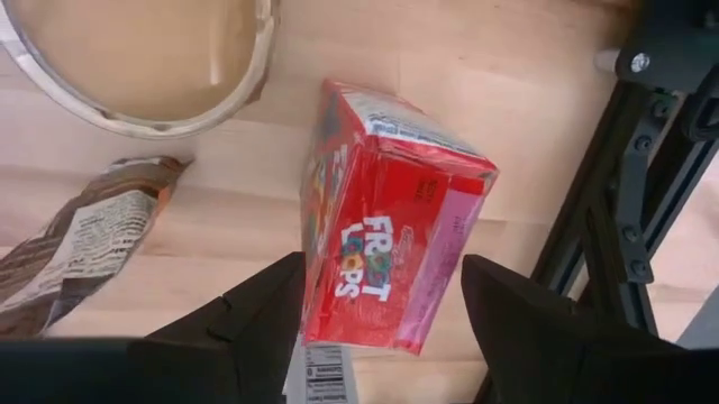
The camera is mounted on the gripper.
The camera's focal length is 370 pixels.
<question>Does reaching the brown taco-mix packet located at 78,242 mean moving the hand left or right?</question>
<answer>Left</answer>
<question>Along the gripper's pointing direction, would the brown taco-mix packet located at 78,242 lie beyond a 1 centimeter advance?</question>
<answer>Yep</answer>
